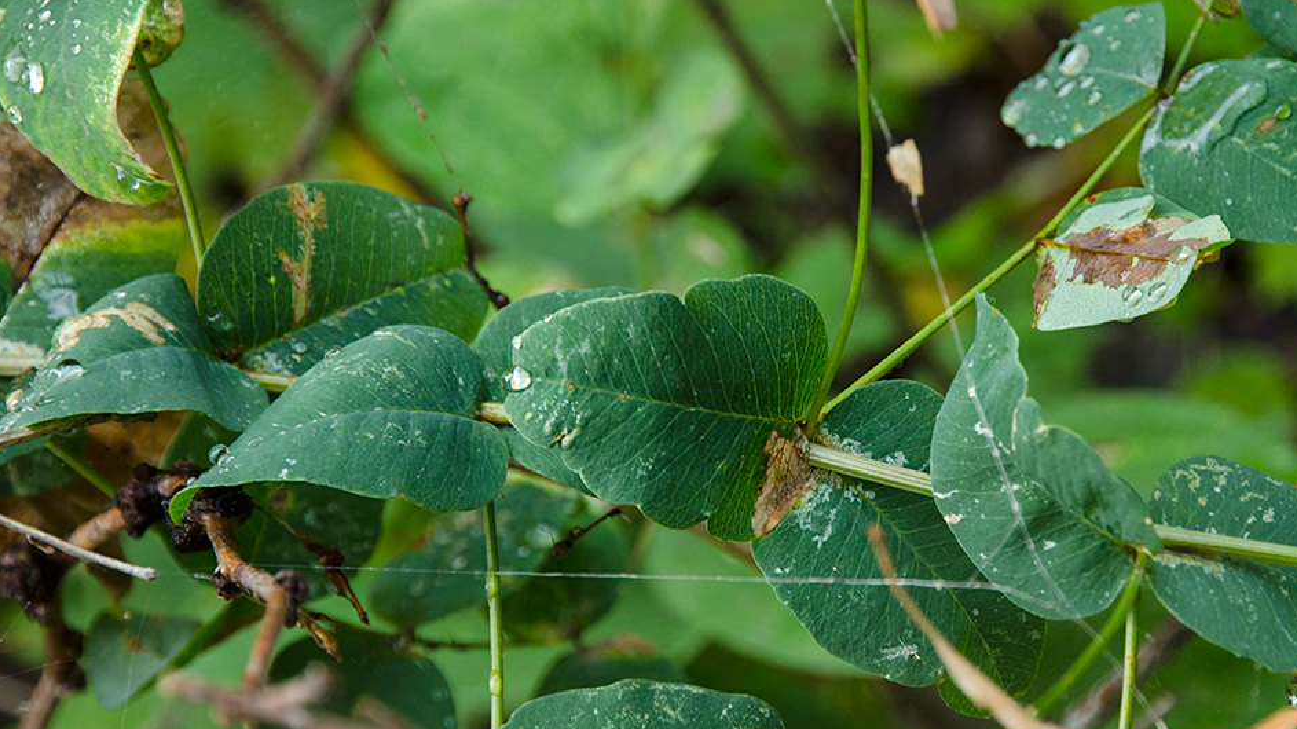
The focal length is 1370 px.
[request] Give an estimate of the distance between the green stem located at <997, 273> and the leaf with water droplets located at <377, 425>.
[reply] 10.3 cm.
[request] The green stem located at <997, 273> is less than 40 cm from camera, true?
[reply] Yes.
[request] is the leaf with water droplets located at <377, 425> closer than 30 cm to the camera
[reply] Yes.
[request] Need depth of point <788, 422> from the camera.
[reply] 22.5 cm.
[request] What is the distance between the camera and point <307, 245>?
[reply] 25.0 cm.
